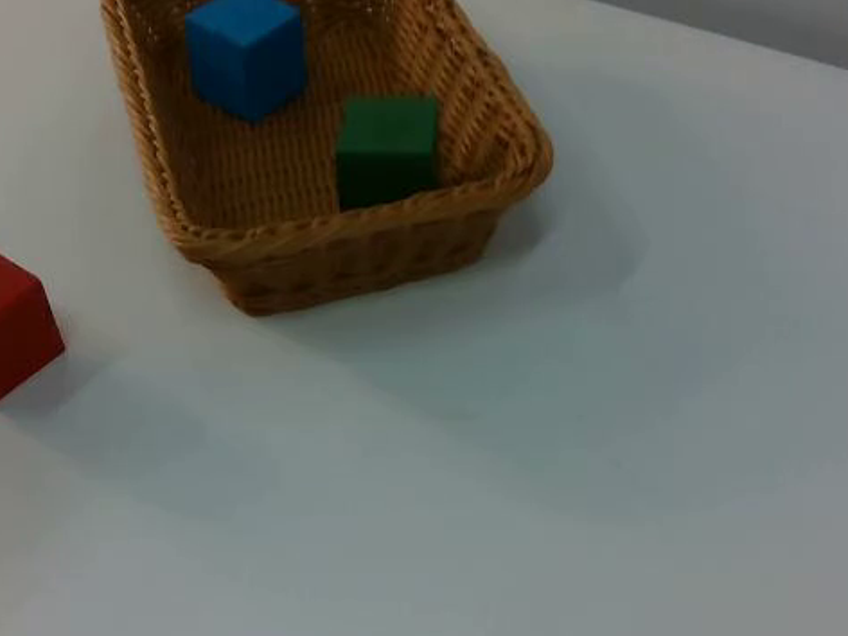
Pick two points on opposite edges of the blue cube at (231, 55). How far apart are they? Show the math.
True size ≈ 6.7 cm
Opposite edges: (189, 60), (301, 47)
Size in the image = √((301 - 189)² + (60 - 47)²) = 113 px
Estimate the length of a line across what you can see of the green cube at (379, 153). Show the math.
True size ≈ 4.9 cm
Opposite edges: (336, 153), (435, 153)
Size in the image = 435 - 336 = 99 px
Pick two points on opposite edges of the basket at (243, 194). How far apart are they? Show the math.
True size ≈ 19.6 cm
Opposite edges: (140, 155), (503, 68)
Size in the image = √((503 - 140)² + (155 - 68)²) = 373 px
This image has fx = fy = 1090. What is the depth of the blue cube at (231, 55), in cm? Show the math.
Depth = focal length × true size / size in the image = 1090 × 6.7 / 113 = 64.6 cm
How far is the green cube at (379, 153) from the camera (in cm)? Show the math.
Depth = focal length × true size / size in the image = 1090 × 4.9 / 99 = 53.9 cm
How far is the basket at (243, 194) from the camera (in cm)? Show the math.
Depth = focal length × true size / size in the image = 1090 × 19.6 / 373 = 57.3 cm
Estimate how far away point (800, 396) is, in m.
0.51
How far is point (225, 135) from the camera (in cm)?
64.8
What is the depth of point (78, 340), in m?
0.56
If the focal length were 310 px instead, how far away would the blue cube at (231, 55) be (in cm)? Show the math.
Depth = focal length × true size / size in the image = 310 × 6.7 / 113 = 18.4 cm
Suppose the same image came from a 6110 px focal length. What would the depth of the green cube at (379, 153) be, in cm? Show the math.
Depth = focal length × true size / size in the image = 6110 × 4.9 / 99 = 302.4 cm
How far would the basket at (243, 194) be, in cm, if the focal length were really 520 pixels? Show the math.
Depth = focal length × true size / size in the image = 520 × 19.6 / 373 = 27.3 cm
